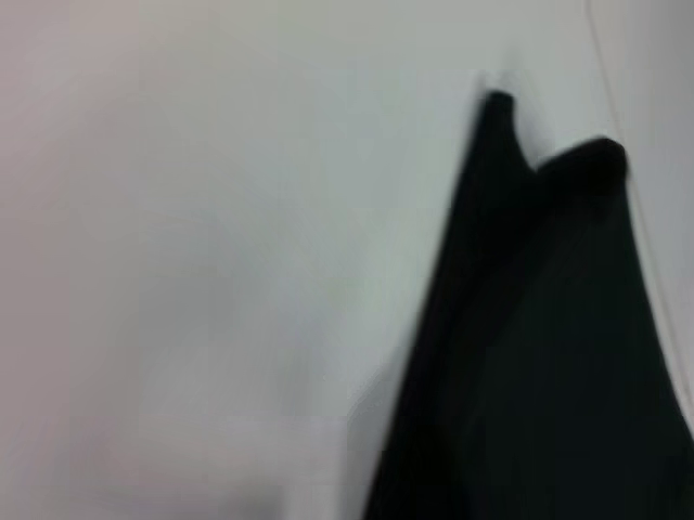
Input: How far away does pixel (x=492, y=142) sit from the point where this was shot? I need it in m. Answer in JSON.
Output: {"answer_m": 0.318}
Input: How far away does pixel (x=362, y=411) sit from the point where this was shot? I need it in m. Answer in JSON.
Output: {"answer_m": 0.227}
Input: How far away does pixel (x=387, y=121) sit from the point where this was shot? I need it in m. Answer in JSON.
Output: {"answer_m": 0.238}
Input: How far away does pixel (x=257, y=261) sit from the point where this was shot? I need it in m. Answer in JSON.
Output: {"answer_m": 0.184}
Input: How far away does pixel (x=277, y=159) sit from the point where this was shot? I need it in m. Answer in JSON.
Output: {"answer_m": 0.191}
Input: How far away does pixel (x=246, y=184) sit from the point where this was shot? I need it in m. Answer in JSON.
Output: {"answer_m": 0.180}
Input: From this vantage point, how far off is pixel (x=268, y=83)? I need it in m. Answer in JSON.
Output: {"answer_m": 0.188}
